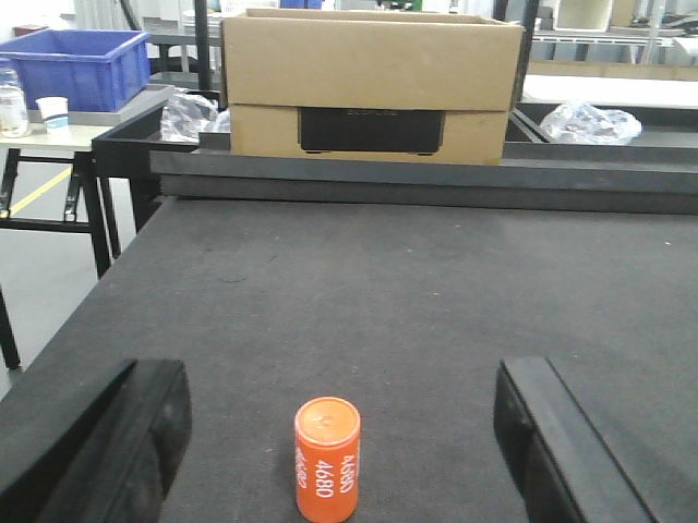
**How far away does pixel (106,481) sit from the point where this was shot?**
That's 7.6 cm.

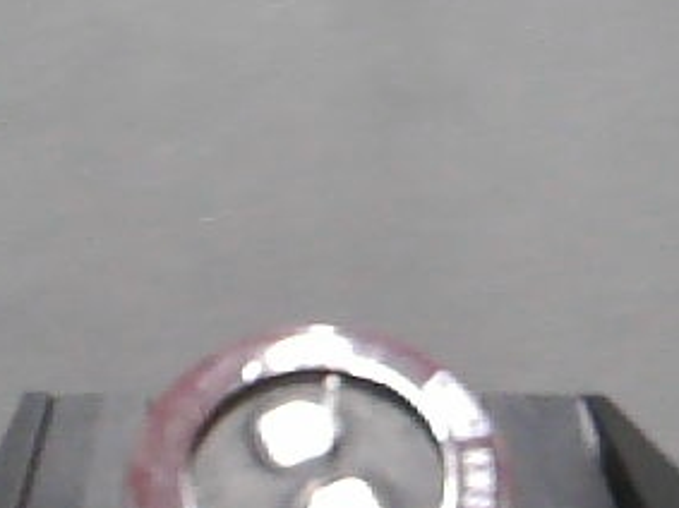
**How far away does pixel (553,192) sit from the point where this was shot?**
That's 58.5 cm.

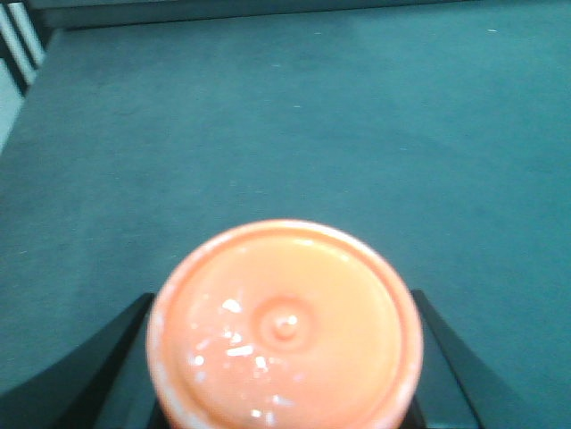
**How far away does pixel (519,102) sit from the point where this was shot?**
That's 65.5 cm.

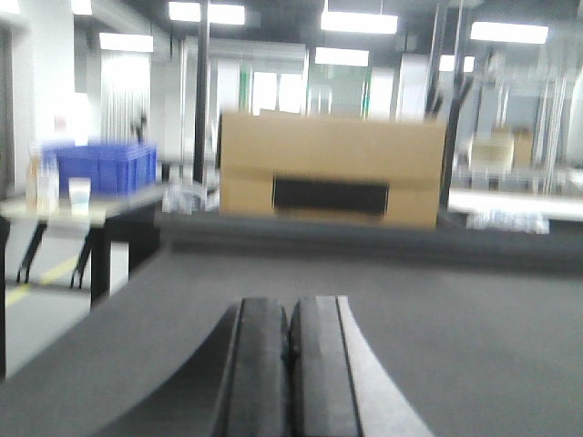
**How far away does pixel (469,296) sit from the point where this was shot?**
That's 75.3 cm.

